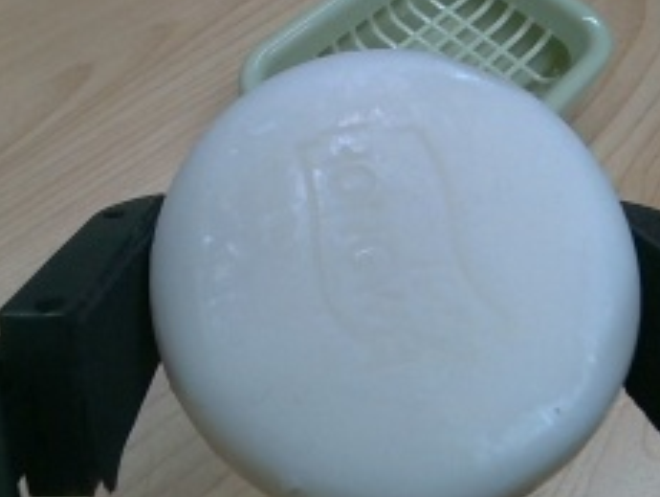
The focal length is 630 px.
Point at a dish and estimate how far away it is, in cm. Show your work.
Location: (457, 10)
Opposite edges: (316, 7), (611, 28)
Span in pixels = √((611 − 316)² + (28 − 7)²) = 296 px
Real span ≈ 10.5 cm
Depth = focal length × real span ÷ span in pixels = 630 × 10.5 ÷ 296 = 22.3 cm
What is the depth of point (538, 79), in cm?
23.2
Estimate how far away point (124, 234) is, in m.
0.083
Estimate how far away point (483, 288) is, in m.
0.074
